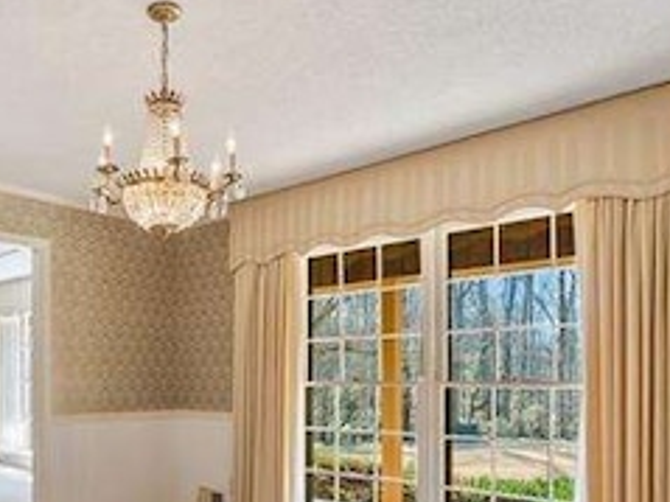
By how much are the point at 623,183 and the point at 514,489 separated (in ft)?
5.63

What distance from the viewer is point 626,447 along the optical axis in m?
3.59

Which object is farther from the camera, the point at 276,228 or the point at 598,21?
the point at 276,228

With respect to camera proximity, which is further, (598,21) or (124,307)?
(124,307)

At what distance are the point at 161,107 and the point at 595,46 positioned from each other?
1.84 m

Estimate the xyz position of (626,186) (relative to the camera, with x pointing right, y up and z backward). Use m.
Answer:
(1.33, 0.25, -3.86)

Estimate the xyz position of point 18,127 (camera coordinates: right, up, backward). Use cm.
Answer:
(-173, 67, -357)

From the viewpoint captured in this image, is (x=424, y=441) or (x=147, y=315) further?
(x=147, y=315)

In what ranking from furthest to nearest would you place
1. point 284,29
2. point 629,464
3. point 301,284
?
point 301,284 → point 629,464 → point 284,29

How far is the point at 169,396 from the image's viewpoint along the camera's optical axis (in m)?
5.55

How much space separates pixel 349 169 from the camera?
4.83m

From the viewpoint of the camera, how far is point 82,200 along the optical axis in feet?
16.4

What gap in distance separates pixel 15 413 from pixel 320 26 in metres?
7.94

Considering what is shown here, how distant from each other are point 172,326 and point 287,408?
1474mm

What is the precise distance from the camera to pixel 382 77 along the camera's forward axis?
3421 millimetres

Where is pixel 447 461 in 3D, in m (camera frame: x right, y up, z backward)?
(0.65, -1.32, -4.32)

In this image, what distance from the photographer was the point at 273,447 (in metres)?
4.72

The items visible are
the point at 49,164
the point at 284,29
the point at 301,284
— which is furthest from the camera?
the point at 301,284

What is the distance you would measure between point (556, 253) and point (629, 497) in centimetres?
135

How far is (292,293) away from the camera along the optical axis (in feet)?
16.3

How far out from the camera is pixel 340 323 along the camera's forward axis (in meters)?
4.94

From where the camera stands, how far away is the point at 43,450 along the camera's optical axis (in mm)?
4470

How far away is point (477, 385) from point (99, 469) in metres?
2.81
